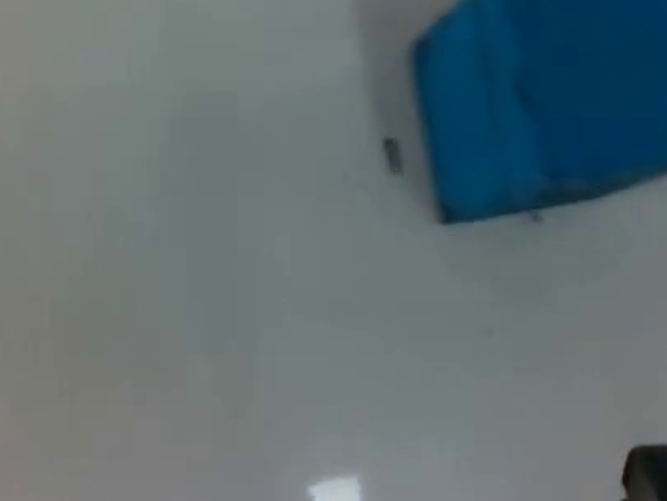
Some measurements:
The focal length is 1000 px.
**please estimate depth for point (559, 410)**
269 mm.

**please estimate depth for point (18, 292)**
229 mm.

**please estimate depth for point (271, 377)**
245 mm.

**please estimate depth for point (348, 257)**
257 mm.

